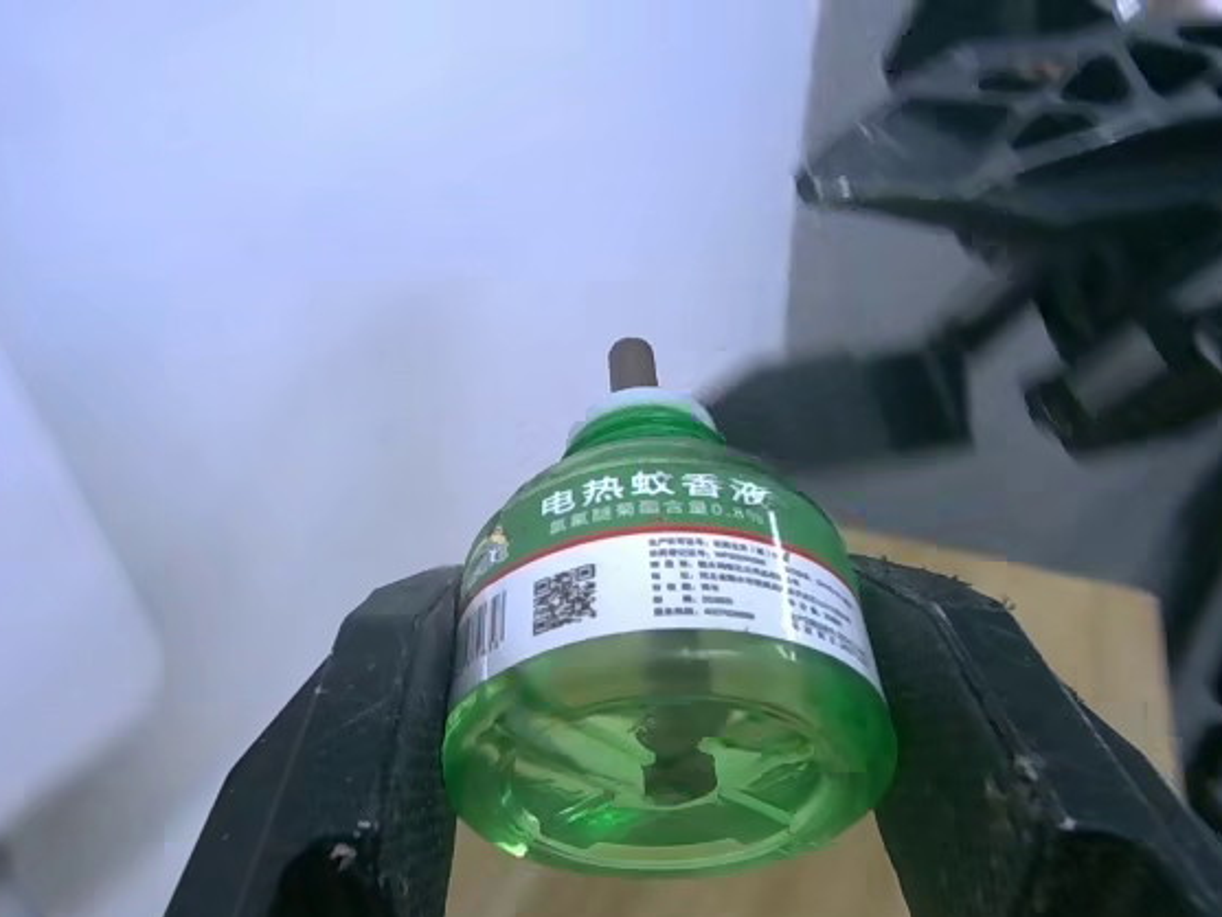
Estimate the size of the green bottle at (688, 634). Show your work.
Actual span ≈ 4.6 cm
Opposite edges: (493, 841), (813, 503)
Span in pixels = √((813 − 493)² + (841 − 503)²) = 465 px
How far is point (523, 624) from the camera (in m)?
0.074
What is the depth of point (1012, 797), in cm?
6.0
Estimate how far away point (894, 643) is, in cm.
7.9
